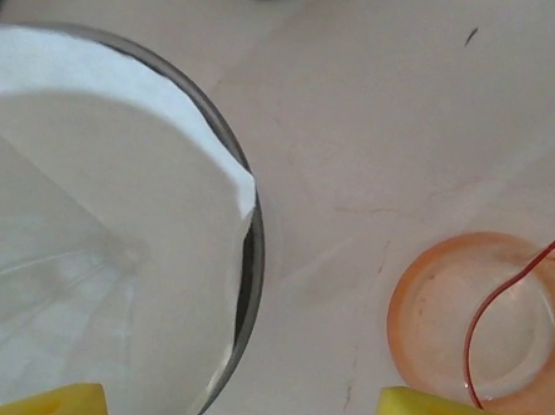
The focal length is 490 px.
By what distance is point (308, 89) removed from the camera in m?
0.297

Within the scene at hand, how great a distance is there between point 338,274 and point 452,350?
7.7cm

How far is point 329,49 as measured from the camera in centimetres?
29.8

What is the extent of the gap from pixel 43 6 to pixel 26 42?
239 millimetres

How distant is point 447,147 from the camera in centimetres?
29.3

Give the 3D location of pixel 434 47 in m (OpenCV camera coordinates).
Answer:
(0.090, -0.092, 0.297)

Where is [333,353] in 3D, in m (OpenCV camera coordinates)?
(0.033, 0.086, 0.286)

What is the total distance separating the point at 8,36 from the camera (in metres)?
0.102

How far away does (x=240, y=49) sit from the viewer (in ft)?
0.980

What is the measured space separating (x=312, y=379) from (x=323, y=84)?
0.174 metres

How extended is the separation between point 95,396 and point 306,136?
0.756 ft

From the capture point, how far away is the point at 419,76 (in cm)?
29.6

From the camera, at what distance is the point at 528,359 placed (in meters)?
0.284

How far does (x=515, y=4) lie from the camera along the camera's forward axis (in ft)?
0.978
